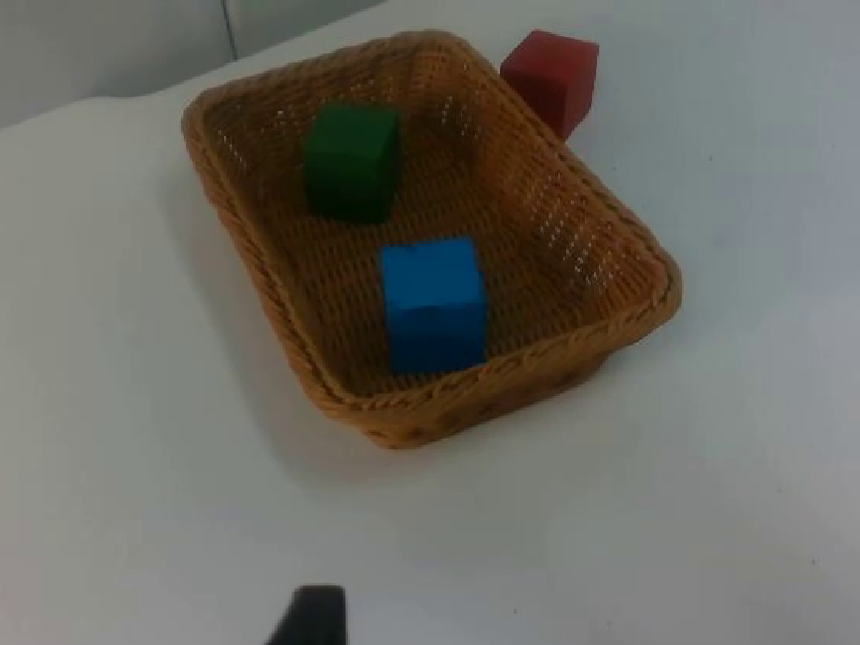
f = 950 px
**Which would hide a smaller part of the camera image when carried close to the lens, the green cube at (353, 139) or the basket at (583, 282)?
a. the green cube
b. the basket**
a. the green cube

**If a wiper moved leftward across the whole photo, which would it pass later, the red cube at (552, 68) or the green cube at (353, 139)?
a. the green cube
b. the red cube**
a. the green cube

